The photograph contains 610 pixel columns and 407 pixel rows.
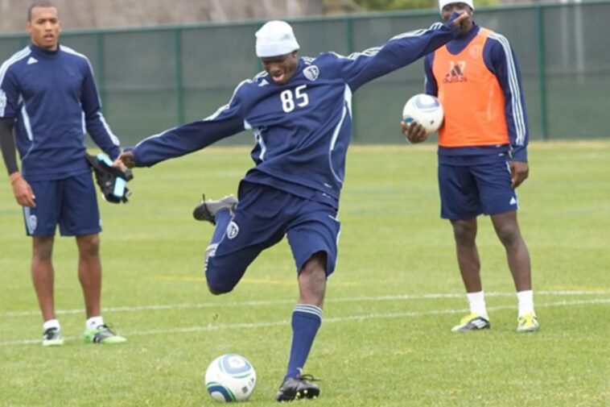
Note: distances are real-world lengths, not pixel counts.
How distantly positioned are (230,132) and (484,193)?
13.0 ft

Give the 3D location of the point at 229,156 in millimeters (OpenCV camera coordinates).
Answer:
(-1779, -1104, 73375)

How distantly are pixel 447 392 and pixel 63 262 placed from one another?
18.3m

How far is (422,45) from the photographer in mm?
19469

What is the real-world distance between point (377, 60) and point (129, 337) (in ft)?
17.9

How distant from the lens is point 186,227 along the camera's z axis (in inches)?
1667

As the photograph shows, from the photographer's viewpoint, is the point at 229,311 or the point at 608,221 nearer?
the point at 229,311

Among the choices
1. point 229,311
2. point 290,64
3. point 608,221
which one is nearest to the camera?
point 290,64

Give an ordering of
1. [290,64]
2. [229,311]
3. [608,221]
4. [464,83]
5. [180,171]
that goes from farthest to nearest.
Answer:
1. [180,171]
2. [608,221]
3. [229,311]
4. [464,83]
5. [290,64]

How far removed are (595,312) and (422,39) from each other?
4868 millimetres

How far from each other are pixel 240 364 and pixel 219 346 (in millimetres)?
4570

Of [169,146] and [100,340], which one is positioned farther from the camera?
[100,340]

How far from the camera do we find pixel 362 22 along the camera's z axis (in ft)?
253

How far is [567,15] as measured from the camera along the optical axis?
231 feet

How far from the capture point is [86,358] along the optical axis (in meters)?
22.0

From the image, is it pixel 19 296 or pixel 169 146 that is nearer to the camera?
pixel 169 146

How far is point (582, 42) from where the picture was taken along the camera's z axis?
230 ft

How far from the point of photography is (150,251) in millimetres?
36906

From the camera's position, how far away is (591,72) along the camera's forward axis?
70.1m

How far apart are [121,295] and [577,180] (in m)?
22.8

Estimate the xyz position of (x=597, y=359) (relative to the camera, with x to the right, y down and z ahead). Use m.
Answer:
(1.83, 0.97, 19.41)

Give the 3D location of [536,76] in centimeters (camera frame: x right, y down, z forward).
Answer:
(532, -291, 7137)

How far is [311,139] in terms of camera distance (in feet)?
60.8
